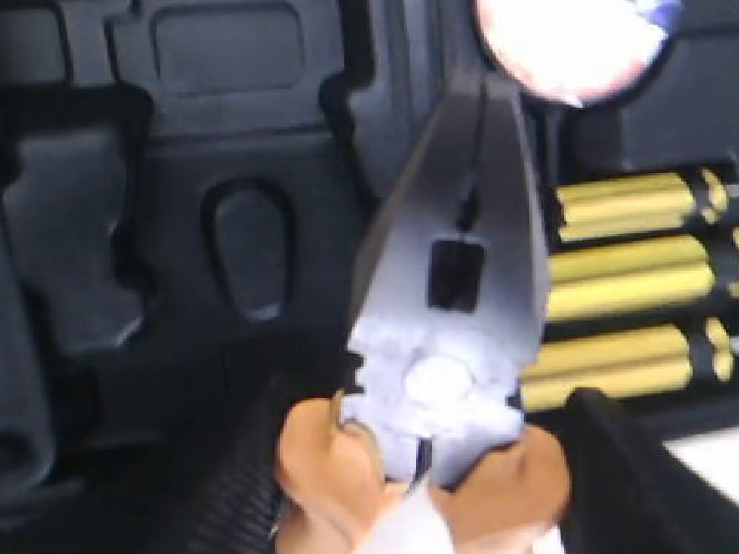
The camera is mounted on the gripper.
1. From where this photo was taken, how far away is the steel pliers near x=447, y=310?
Roughly 9.7cm.
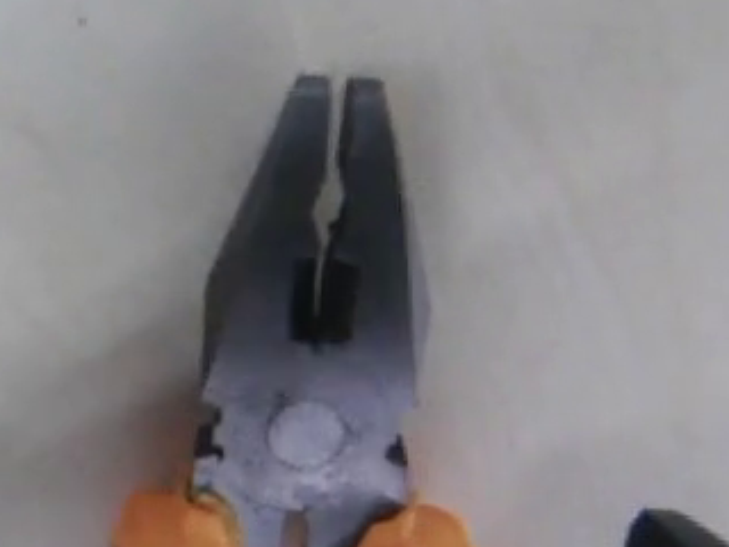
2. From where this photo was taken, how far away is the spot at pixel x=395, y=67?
Roughly 13.4cm.
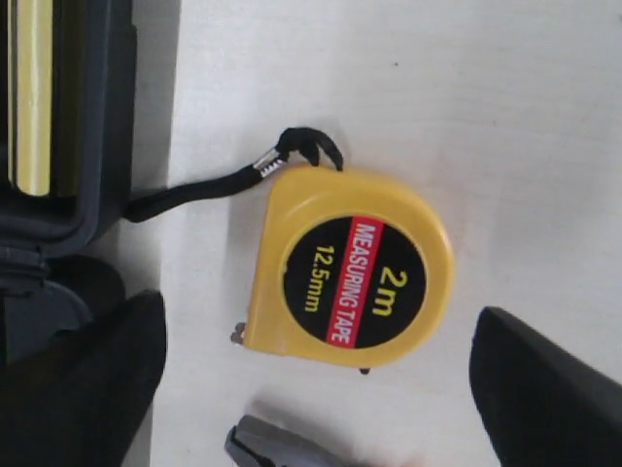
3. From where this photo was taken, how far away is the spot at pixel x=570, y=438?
Roughly 7.9cm.
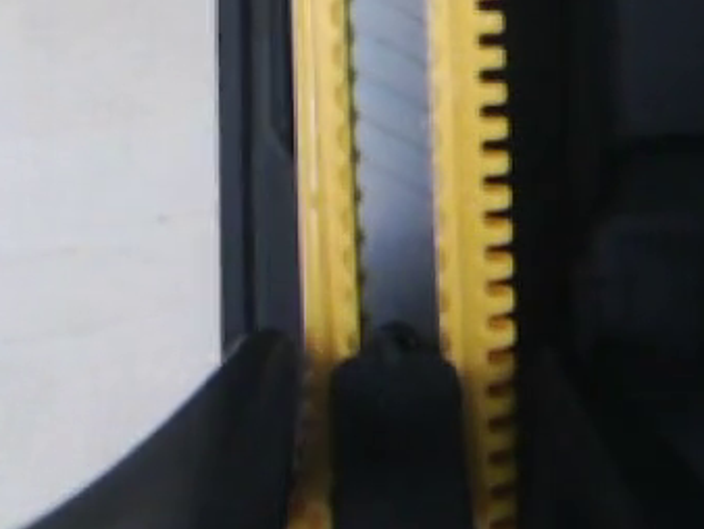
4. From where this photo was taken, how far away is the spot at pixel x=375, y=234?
Roughly 10.9cm.
